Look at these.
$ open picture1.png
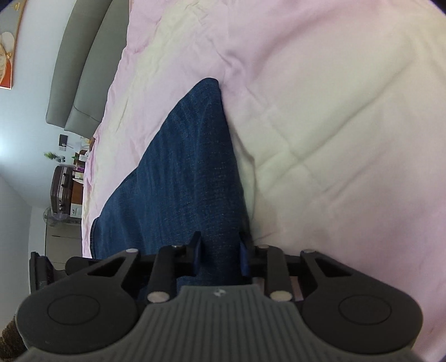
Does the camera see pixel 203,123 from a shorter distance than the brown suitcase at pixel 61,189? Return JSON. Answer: {"result": true}
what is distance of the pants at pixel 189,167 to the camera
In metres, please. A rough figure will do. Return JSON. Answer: {"result_m": 0.18}
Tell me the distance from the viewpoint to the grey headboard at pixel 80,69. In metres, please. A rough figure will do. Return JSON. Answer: {"result_m": 0.90}
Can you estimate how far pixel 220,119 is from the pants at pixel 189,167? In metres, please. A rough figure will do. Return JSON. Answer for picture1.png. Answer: {"result_m": 0.05}
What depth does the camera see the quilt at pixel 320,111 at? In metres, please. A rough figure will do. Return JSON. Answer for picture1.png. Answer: {"result_m": 0.12}
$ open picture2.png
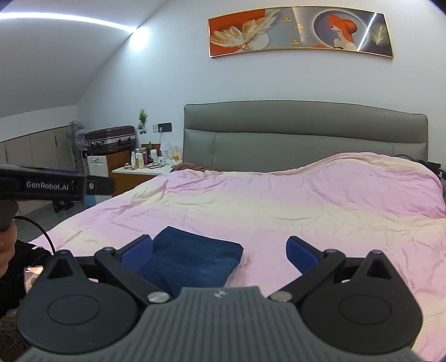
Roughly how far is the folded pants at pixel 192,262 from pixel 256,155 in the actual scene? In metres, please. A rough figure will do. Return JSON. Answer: {"result_m": 0.97}
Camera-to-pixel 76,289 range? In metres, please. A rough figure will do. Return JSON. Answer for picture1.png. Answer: {"result_m": 0.05}
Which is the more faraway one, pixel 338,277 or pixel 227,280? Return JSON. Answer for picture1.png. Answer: {"result": "pixel 227,280"}
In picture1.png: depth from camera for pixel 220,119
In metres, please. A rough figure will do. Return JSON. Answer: {"result_m": 0.17}
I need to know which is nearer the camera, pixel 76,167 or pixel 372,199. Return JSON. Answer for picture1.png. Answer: {"result": "pixel 372,199"}
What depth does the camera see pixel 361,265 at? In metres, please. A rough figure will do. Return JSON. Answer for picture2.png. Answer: {"result_m": 0.07}
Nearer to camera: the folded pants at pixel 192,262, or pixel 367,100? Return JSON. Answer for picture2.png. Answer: {"result": "folded pants at pixel 192,262"}
